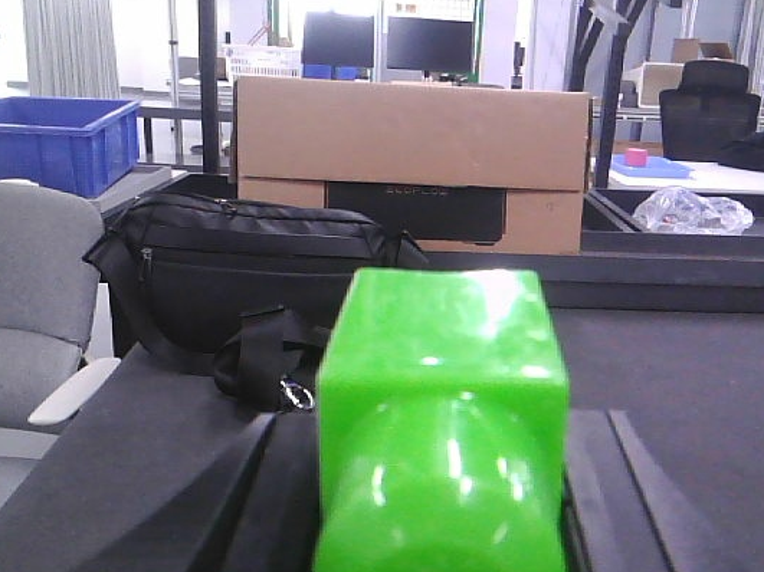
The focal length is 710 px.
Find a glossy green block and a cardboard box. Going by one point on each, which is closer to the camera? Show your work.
Glossy green block: at (445, 362), depth ≈ 8.6 cm
Cardboard box: at (409, 160), depth ≈ 91.3 cm
Depths: 8.6 < 91.3
Closer to the camera: glossy green block
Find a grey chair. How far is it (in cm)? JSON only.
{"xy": [35, 305], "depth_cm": 112.8}
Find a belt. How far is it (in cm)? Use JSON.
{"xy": [249, 361], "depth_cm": 64.0}
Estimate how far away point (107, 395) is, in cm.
68.9
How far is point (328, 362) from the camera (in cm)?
8.8
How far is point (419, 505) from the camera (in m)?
0.07
